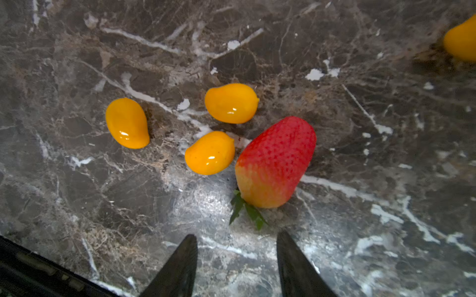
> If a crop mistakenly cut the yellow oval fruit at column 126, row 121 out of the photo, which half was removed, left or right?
left
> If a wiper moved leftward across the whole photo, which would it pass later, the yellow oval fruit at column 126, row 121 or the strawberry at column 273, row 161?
the yellow oval fruit
